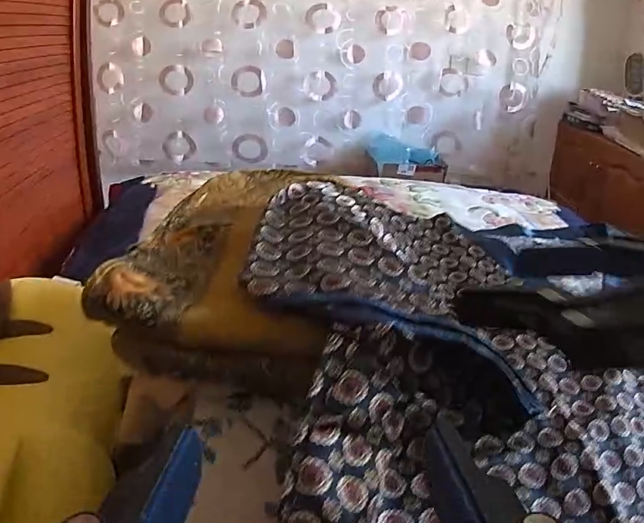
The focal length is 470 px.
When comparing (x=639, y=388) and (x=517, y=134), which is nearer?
(x=639, y=388)

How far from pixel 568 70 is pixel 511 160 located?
1.980 feet

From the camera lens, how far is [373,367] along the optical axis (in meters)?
0.208

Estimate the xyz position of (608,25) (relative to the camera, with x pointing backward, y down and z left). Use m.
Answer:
(-1.912, -1.320, -1.522)

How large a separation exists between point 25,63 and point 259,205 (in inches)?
29.63

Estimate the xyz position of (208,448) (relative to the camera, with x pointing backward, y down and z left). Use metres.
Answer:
(-0.215, 0.093, 0.058)

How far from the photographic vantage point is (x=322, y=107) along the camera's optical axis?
2.046 metres

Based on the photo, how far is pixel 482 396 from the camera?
22.3cm

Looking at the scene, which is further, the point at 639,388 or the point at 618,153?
the point at 618,153

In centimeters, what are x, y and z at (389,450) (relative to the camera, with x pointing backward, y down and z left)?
(-20.6, 8.9, -3.3)

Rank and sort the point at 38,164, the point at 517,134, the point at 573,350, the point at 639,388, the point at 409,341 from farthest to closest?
the point at 517,134 > the point at 38,164 > the point at 639,388 > the point at 409,341 > the point at 573,350

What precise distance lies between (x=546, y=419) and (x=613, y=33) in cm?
261.0

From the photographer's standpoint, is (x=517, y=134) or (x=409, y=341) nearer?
(x=409, y=341)

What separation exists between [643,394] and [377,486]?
215 mm

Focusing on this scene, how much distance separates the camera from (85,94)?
105.1cm

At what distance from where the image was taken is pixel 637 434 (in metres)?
0.228

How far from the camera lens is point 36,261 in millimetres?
851

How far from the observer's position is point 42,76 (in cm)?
82.7

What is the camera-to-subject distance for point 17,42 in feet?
2.286

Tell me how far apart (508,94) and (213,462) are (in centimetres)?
227.1

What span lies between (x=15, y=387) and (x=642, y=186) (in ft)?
6.804

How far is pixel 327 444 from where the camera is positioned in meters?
0.183

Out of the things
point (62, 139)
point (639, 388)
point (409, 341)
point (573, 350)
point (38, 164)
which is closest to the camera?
point (573, 350)
